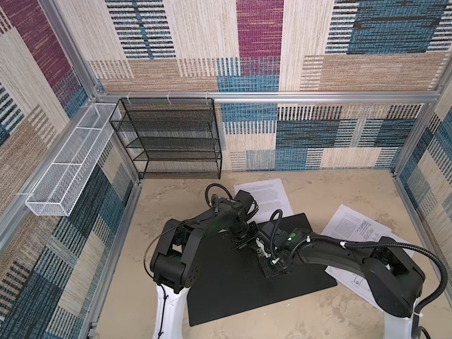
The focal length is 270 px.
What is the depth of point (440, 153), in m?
0.981
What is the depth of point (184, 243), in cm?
61.2
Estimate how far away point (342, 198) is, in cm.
114.8
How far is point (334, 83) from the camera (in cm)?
95.9
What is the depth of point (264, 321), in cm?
83.7
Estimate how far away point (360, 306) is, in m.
0.860
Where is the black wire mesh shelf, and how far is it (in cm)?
(164, 138), 112.6 cm
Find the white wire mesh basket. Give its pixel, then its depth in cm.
(60, 190), 72.0 cm
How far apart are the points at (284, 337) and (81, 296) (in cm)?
65.3
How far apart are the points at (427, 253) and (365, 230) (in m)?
0.591
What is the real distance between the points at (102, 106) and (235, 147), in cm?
51.1
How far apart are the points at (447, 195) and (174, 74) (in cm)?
102.6
